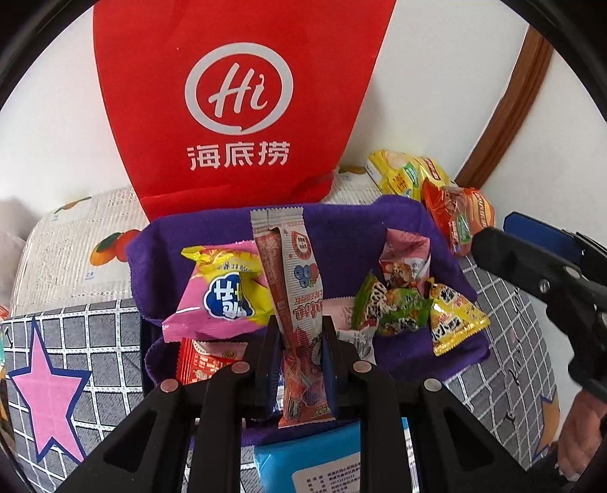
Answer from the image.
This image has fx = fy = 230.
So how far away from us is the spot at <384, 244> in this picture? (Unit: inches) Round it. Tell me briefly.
From the viewpoint of this photo, the spot at <384, 244> is 9 inches away.
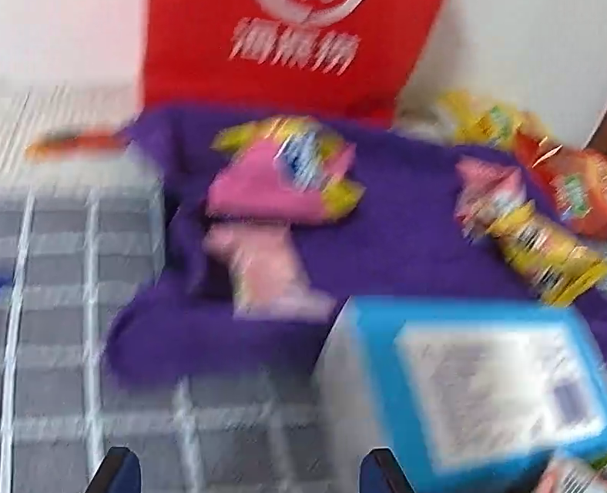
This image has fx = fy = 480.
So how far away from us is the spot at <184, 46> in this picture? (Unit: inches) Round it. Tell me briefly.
From the viewpoint of this photo, the spot at <184, 46> is 13 inches away.
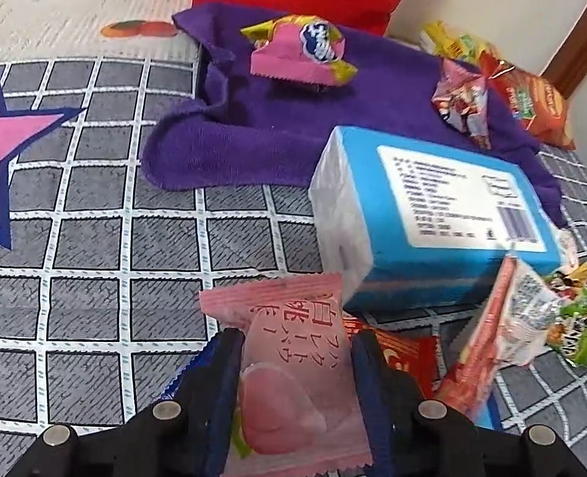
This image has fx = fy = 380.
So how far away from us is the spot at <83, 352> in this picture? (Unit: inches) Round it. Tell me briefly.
From the viewpoint of this photo, the spot at <83, 352> is 6 inches away.
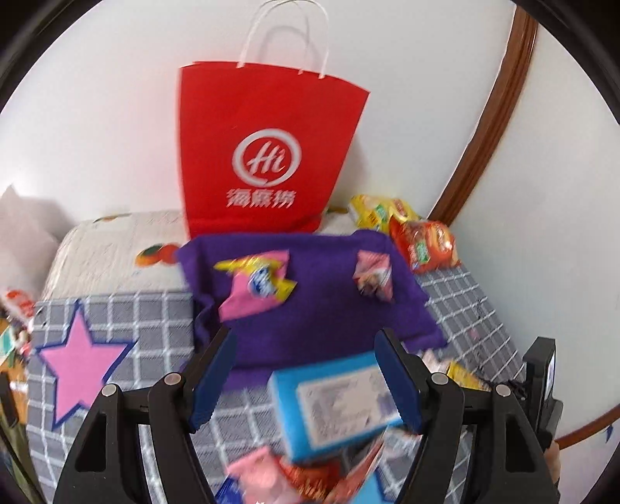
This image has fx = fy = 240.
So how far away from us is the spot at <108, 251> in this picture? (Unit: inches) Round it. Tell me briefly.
From the viewpoint of this photo, the spot at <108, 251> is 12 inches away.
